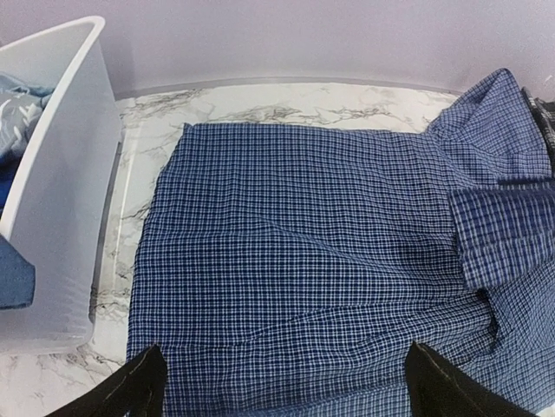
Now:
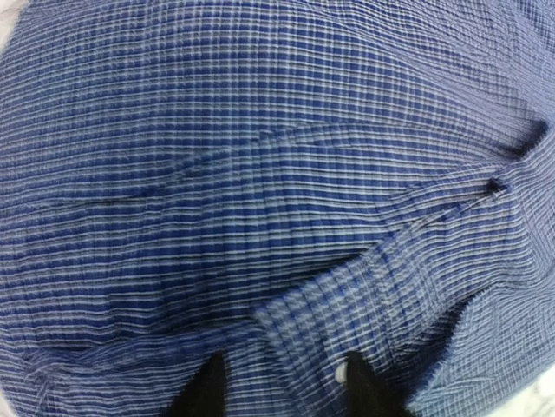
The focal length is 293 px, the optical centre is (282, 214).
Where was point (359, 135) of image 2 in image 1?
[340, 314]
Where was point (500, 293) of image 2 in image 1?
hidden
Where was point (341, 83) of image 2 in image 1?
[331, 288]
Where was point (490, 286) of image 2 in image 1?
hidden
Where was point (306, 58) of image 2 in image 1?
[313, 276]
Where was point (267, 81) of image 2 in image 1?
[294, 290]
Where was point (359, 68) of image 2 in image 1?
[340, 278]
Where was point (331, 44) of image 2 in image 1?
[326, 266]
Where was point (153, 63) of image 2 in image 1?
[236, 278]
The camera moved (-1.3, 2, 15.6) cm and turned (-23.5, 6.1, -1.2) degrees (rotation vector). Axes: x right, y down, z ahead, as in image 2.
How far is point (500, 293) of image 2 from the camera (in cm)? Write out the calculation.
In image 1: hidden, so can't triangulate
Estimated depth ≈ 16.0 cm
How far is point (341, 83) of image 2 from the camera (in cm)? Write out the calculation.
In image 1: (331, 288)
Lens distortion: too large to triangulate
Estimated depth ≈ 13.5 cm
